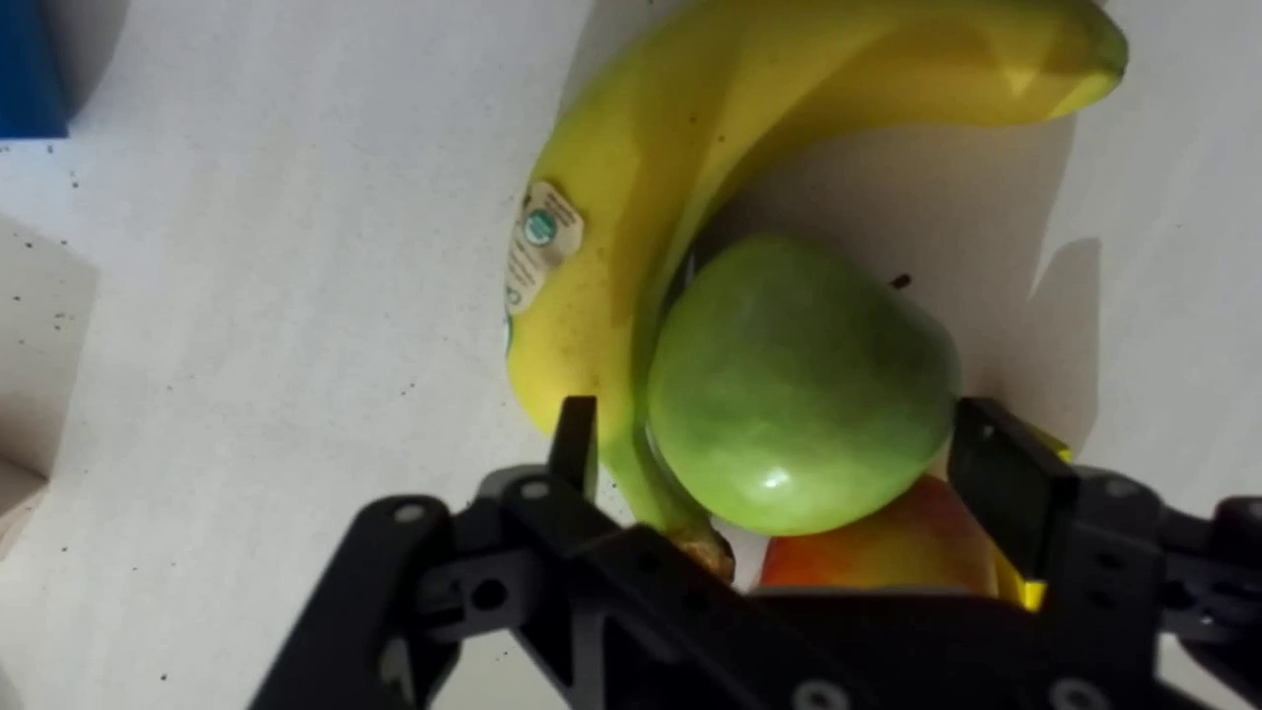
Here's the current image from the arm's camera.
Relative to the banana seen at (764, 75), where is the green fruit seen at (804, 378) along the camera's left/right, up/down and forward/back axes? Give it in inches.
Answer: right 0.3 inches, down 2.6 inches, back 0.3 inches
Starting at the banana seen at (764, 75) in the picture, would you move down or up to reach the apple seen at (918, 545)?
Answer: down
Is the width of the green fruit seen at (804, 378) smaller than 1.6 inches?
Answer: no
